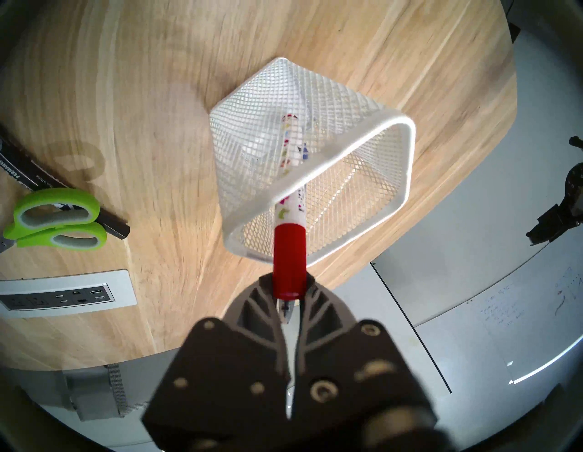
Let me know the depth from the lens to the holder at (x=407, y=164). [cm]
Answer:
roughly 12.0 cm
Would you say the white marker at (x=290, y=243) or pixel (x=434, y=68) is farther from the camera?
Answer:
pixel (x=434, y=68)
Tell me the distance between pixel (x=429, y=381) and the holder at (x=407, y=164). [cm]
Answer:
roughly 228.3 cm
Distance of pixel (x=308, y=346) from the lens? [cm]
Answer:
roughly 6.7 cm
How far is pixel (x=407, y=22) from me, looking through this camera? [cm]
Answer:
roughly 15.2 cm
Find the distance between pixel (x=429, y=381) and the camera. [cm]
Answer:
roughly 156.2 cm
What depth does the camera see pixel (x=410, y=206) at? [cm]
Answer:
roughly 53.2 cm
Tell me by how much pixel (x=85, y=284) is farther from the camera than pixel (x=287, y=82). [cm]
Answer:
roughly 11.5 cm
